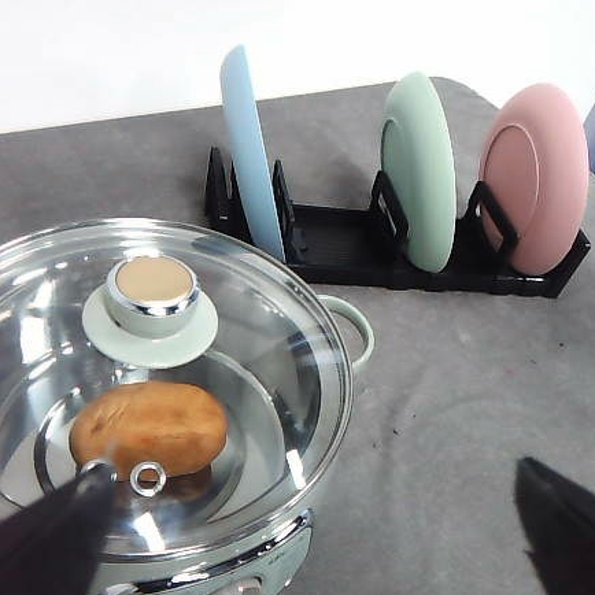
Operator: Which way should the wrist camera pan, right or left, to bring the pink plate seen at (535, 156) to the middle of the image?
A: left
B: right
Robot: B
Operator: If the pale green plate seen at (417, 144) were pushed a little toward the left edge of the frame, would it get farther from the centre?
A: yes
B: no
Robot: B
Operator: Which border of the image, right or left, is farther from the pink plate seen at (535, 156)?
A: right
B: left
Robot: B
